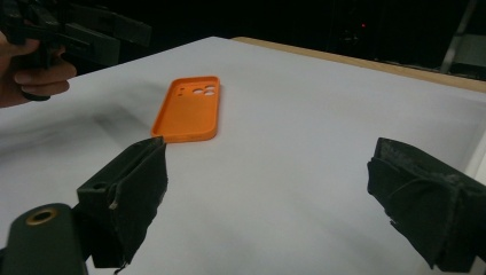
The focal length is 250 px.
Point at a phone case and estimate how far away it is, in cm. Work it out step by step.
Location: (186, 120)
Opposite edges: (161, 109), (217, 109)
Size in pixels = 217 − 161 = 56 px
Real size ≈ 7.6 cm
Depth = focal length × real size / size in pixels = 250 × 7.6 / 56 = 33.9 cm
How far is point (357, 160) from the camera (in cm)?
23.5
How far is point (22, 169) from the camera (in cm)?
26.3
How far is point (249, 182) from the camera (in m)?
0.223
